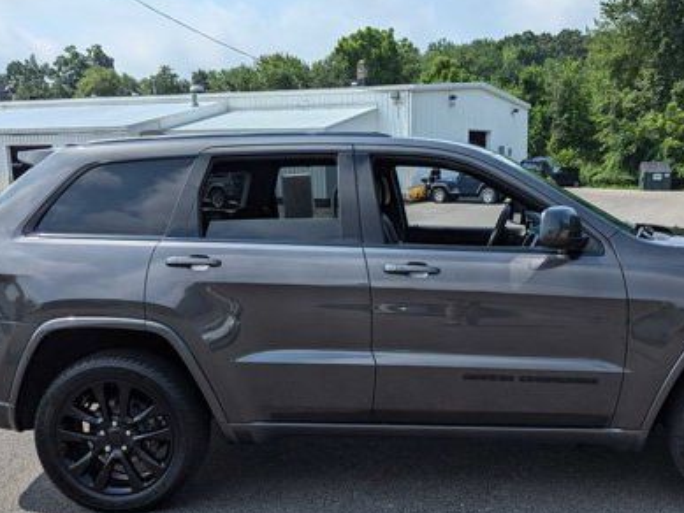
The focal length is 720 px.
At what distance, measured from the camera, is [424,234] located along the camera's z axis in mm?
4427

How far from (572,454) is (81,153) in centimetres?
314

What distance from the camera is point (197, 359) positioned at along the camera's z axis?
3515mm

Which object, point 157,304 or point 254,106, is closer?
point 157,304

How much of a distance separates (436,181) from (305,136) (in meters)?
0.95

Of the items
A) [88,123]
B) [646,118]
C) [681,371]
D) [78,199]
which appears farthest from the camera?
[646,118]

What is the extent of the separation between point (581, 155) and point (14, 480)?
50849mm

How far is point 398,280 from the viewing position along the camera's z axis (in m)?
3.36

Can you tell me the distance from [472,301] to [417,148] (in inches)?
33.7

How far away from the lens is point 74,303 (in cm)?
358

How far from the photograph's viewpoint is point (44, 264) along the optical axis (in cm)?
364

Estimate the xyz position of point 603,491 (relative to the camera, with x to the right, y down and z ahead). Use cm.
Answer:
(135, 121, 356)

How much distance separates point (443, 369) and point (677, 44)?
51.1 meters

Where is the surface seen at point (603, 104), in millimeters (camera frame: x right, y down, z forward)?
(18076, -10489, 49055)

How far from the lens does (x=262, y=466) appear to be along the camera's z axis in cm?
410

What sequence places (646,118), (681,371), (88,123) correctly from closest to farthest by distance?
(681,371) → (88,123) → (646,118)

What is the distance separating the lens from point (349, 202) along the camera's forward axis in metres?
3.57

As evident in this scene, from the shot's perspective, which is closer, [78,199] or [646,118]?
[78,199]

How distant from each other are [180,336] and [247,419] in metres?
0.51

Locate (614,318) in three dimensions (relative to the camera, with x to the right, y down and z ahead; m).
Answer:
(1.26, 0.29, 3.23)

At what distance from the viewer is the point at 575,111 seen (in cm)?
5118

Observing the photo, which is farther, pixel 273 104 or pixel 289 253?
pixel 273 104

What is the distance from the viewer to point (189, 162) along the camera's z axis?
378cm
